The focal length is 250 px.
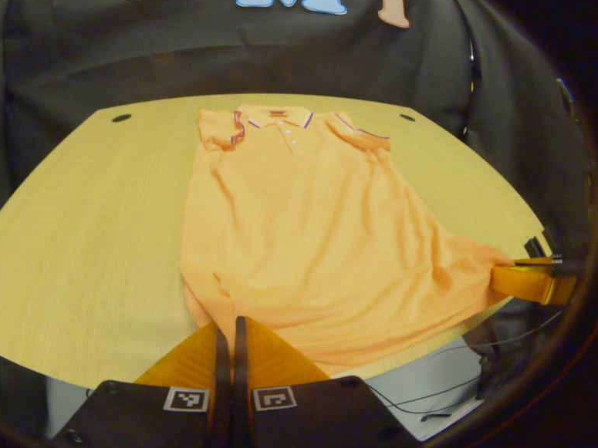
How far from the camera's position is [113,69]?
0.484 m

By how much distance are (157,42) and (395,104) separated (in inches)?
34.64

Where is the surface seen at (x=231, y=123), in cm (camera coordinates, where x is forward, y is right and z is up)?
(45.8, -13.0, 23.6)

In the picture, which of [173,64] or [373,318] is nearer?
[373,318]

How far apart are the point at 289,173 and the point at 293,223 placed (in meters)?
0.109

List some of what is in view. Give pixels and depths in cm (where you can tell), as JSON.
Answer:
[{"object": "pale floor", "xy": [430, 390]}, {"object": "orange polo shirt", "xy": [307, 236], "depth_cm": 27.8}, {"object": "wooden table", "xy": [76, 251], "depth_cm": 20.2}]

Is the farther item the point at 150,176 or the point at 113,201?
the point at 150,176

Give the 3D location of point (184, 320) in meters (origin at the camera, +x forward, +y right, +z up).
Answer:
(0.187, -0.096, -0.100)

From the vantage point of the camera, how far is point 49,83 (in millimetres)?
389

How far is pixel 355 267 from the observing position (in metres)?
0.253

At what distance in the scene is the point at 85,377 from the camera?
113mm

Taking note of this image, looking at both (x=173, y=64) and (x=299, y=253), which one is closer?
(x=299, y=253)

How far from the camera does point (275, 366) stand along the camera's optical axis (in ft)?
0.317

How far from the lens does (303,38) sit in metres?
0.582

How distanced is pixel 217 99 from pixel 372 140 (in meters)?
0.486

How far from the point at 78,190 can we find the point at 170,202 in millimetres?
181

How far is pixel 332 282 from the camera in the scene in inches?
9.32

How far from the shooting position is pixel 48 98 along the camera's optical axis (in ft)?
1.401
